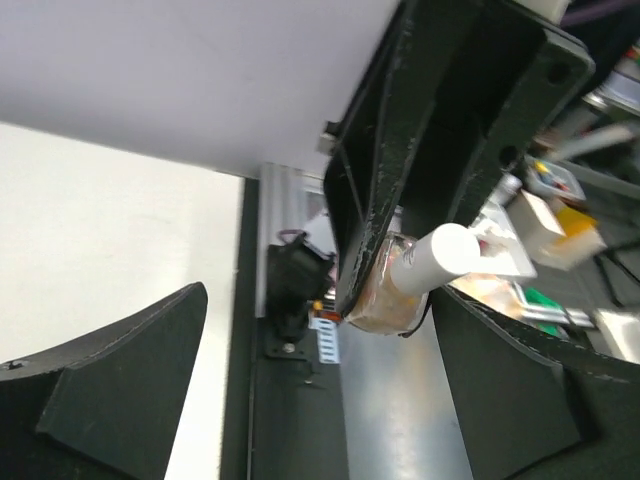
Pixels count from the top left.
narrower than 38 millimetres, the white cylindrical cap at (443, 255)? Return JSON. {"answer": true}
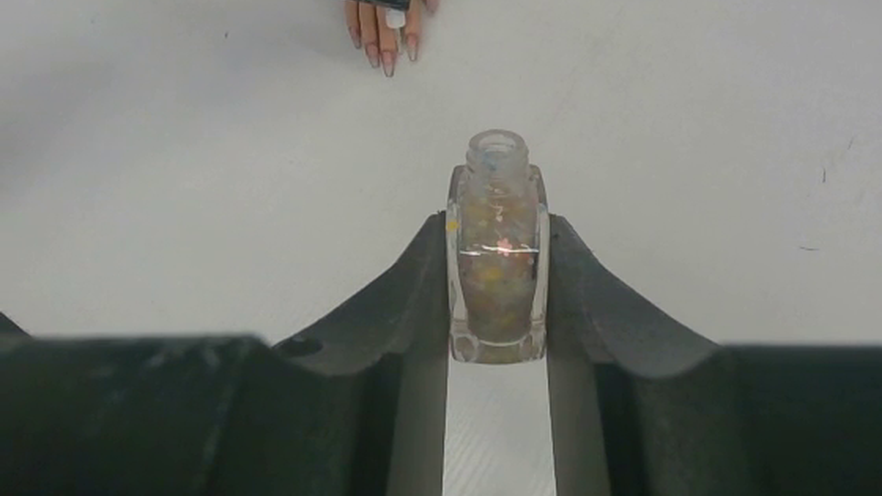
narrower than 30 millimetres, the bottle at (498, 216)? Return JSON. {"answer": true}
